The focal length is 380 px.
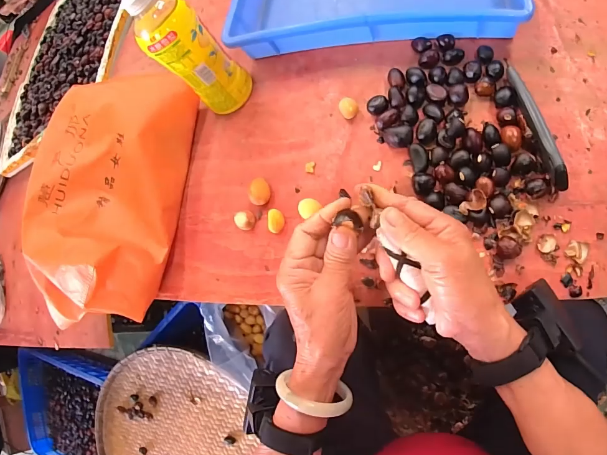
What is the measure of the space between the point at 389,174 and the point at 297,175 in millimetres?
102

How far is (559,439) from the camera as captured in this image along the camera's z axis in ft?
0.751

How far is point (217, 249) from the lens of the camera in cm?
43.8

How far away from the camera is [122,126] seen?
0.441 metres

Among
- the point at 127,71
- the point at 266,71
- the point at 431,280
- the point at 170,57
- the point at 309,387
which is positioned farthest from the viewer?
the point at 127,71

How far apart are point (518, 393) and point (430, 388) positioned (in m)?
0.464

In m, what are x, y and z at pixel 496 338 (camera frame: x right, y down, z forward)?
(0.136, 0.081, 0.243)

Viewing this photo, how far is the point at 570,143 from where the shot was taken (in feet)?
1.058

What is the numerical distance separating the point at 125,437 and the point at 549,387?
88.0 cm

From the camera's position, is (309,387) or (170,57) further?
(170,57)

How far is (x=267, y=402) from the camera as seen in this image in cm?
32.9

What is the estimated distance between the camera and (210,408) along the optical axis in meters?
0.696

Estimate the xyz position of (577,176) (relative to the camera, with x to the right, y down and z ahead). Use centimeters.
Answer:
(27.4, -5.5, 31.4)

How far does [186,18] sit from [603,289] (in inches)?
19.56

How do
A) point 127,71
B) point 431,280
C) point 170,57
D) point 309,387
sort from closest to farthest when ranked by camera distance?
point 431,280, point 309,387, point 170,57, point 127,71

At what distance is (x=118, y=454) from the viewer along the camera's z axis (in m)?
0.730

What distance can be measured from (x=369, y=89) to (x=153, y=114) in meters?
0.266

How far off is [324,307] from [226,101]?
0.292 metres

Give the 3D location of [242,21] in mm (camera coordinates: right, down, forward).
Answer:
(-92, -267, 450)

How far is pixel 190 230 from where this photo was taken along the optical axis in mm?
459

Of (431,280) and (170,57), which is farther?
(170,57)

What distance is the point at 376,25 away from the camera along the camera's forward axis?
1.306ft

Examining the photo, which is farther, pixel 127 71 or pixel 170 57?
pixel 127 71
